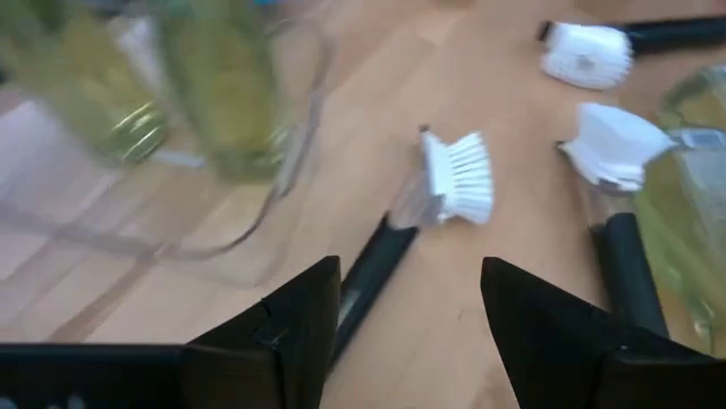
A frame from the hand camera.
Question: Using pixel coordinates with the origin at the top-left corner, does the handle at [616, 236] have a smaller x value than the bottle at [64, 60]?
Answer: no

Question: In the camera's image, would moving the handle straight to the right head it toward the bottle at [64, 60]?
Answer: no

